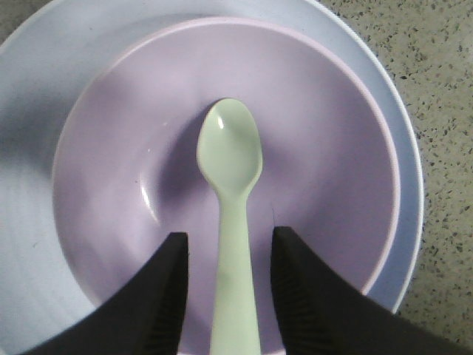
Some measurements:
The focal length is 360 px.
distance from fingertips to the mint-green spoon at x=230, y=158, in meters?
Around 0.070 meters

